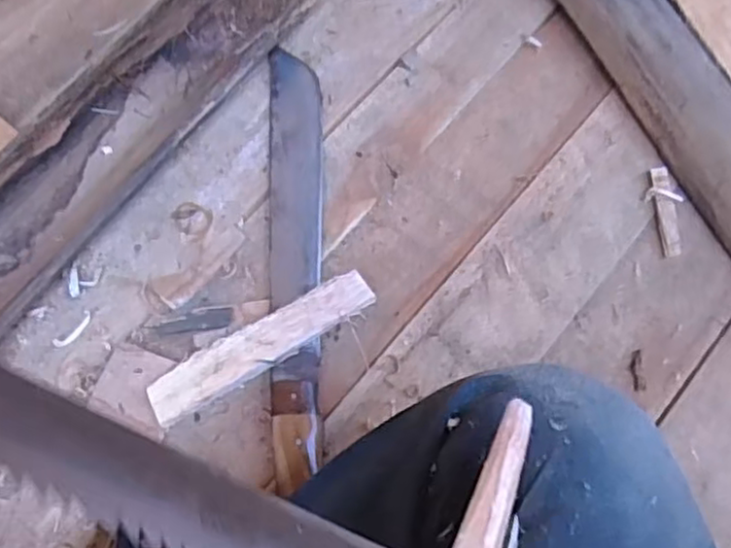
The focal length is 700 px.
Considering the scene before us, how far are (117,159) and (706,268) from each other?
18.86 inches

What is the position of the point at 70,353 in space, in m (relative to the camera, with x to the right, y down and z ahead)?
(-0.223, 0.060, 0.526)

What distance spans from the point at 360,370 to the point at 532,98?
11.16 inches

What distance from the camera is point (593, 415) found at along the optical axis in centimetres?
31.6

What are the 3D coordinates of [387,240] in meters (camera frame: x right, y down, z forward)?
(0.017, -0.027, 0.566)

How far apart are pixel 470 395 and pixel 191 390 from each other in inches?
9.25

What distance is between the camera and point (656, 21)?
58.7cm

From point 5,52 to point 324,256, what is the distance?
0.362 metres

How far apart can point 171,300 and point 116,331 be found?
48 millimetres

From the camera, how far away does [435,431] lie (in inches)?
13.52

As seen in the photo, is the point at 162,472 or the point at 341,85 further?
the point at 341,85

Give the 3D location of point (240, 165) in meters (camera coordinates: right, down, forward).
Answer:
(-0.105, -0.091, 0.587)

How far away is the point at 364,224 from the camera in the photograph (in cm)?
57.2

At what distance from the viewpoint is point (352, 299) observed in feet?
1.691

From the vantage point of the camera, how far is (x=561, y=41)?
2.078ft

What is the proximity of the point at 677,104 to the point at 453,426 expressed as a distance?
14.72 inches

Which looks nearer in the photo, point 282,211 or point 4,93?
point 282,211

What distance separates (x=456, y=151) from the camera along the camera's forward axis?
0.593 m

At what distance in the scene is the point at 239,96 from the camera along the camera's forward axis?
612 millimetres

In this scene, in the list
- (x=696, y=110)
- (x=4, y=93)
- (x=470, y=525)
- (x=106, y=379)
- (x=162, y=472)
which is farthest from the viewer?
(x=4, y=93)

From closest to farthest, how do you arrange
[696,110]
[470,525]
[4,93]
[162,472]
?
[162,472], [470,525], [696,110], [4,93]

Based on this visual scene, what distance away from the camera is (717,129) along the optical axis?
555mm

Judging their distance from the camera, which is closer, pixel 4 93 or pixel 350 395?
pixel 350 395
